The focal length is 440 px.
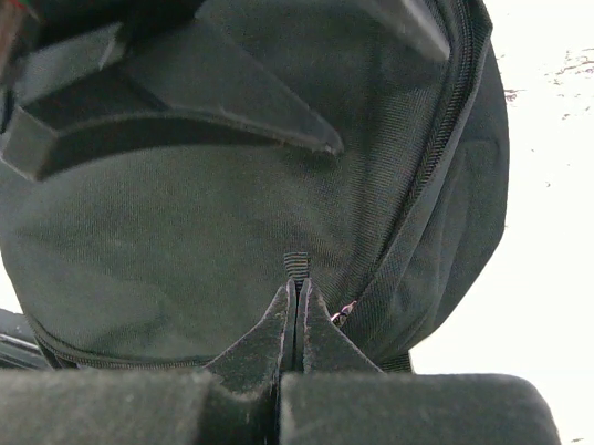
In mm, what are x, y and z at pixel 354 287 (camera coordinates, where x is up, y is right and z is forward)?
(-29, 25, 189)

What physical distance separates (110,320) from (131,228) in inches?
2.14

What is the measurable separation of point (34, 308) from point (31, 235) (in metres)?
0.043

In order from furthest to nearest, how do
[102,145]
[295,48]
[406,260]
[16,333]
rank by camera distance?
1. [16,333]
2. [295,48]
3. [406,260]
4. [102,145]

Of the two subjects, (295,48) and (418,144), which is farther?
(295,48)

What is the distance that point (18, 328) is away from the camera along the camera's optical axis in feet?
1.537

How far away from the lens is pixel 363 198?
0.189 meters

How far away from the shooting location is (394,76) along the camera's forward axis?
0.186 metres

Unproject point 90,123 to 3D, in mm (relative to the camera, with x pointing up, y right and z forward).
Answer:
(24, -51, 110)

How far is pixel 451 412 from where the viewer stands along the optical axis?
0.031 meters

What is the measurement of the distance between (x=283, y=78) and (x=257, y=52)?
0.063ft

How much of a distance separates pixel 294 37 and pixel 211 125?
0.282 ft

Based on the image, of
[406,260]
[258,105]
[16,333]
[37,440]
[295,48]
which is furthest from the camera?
[16,333]

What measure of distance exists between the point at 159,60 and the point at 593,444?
9.94 inches

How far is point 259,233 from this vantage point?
214 mm

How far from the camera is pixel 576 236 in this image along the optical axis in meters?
0.213

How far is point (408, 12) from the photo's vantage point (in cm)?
13.2

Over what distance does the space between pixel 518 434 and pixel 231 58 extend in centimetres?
16.3

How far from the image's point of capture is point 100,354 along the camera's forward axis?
9.64 inches

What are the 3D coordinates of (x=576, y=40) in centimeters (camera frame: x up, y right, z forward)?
(9.6, 14.8, 22.4)

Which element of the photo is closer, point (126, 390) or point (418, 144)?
point (126, 390)

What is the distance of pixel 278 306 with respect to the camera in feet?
0.408

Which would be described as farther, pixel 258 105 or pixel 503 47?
pixel 503 47
